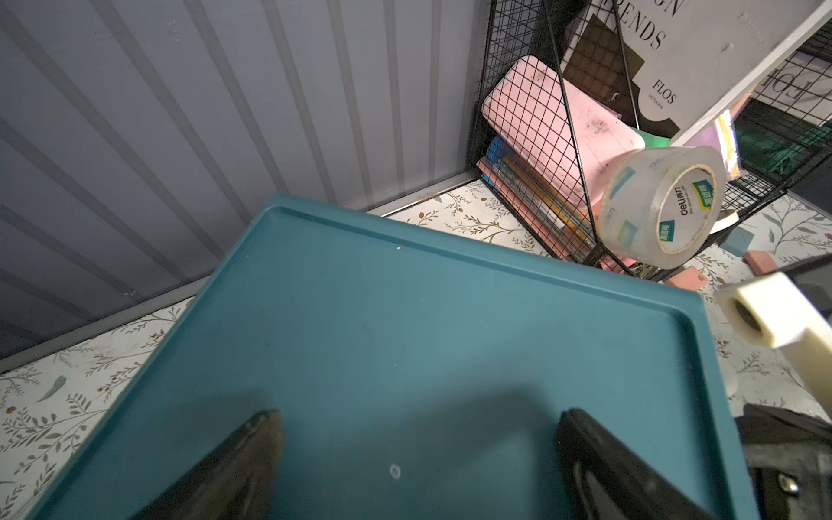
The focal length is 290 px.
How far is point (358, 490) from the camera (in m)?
0.087
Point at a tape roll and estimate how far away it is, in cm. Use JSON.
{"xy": [665, 188], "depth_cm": 25.6}
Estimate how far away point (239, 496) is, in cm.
7.8
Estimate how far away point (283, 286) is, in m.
0.127
